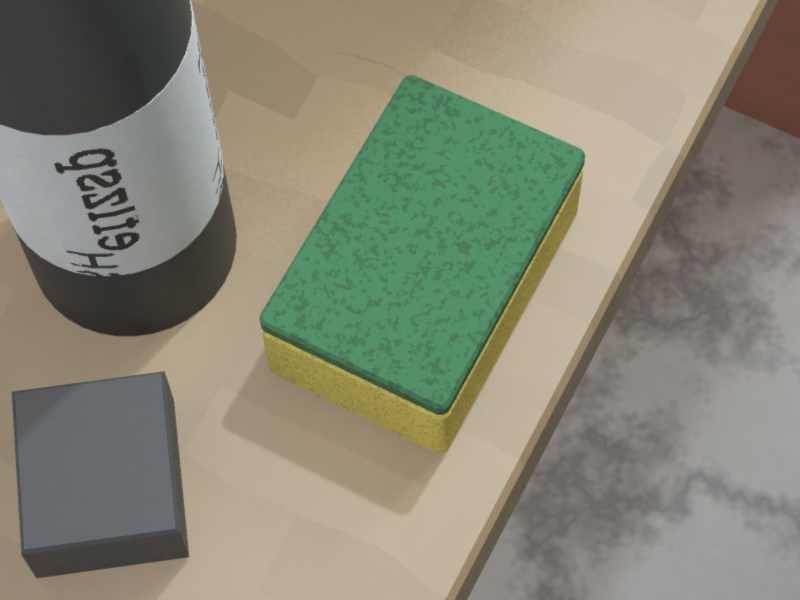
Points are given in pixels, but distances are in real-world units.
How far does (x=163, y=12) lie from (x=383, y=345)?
11.9cm

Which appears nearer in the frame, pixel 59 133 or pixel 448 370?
pixel 59 133

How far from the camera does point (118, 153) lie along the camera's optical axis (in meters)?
0.462

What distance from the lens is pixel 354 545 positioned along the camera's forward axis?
0.527 m

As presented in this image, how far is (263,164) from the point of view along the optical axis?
1.892 ft

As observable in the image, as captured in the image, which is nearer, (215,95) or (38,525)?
(38,525)

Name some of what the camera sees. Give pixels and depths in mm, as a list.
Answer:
- sponge (423, 262): 523 mm

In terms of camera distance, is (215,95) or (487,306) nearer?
(487,306)

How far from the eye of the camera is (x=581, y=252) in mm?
563

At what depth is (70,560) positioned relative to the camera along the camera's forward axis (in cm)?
51.4

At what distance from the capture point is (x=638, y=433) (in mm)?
1467

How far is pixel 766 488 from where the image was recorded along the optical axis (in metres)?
1.447

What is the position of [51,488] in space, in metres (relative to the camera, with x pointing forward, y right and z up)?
(0.510, -0.091, -0.049)

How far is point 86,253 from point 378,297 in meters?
0.078

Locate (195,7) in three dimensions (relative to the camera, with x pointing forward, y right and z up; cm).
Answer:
(60.0, -6.3, 9.0)

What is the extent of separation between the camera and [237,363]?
21.64 inches

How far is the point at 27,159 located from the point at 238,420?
113 mm

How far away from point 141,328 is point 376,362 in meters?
0.078
